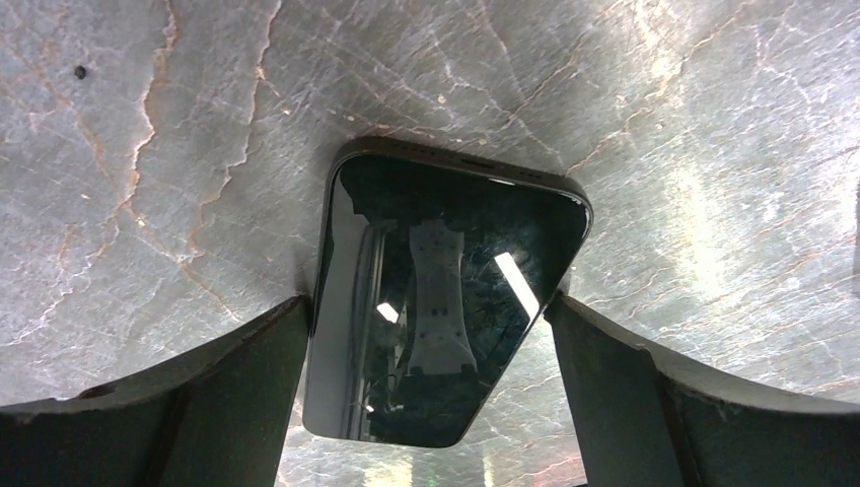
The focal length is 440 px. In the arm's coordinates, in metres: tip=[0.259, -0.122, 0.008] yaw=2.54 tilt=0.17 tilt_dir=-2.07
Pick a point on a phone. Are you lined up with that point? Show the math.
Phone: pixel (452, 235)
Spot straight below the gripper: (431, 299)
Offset right in the image ≈ 0.006 m
Offset up in the image ≈ 0.034 m
Image right, in the arm's axes = (cos(yaw), sin(yaw)) = (cos(2.54), sin(2.54)) = (-0.824, 0.566)
Image up, in the arm's axes = (-sin(yaw), cos(yaw)) = (-0.566, -0.824)
Move = offset right × image right + offset up × image up = 0.006 × (-0.824, 0.566) + 0.034 × (-0.566, -0.824) = (-0.024, -0.025) m
Goal = tip + move = (0.259, -0.122) + (-0.024, -0.025) = (0.235, -0.147) m
Distance to move = √((-0.024)² + (-0.025)²) = 0.035 m
Lined up (within 0.02 m)? 0.035 ≥ 0.02, so no
